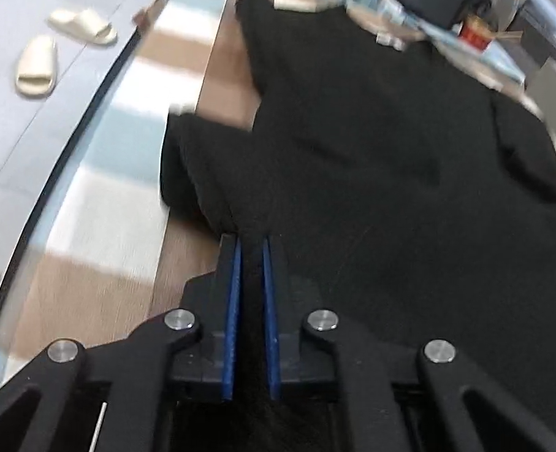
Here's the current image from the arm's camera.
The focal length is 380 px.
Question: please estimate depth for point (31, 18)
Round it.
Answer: 109 centimetres

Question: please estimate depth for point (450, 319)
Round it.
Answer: 26 centimetres

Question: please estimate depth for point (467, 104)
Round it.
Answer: 51 centimetres

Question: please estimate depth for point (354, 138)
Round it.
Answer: 34 centimetres

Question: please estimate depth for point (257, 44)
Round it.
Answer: 39 centimetres

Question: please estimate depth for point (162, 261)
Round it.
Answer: 24 centimetres

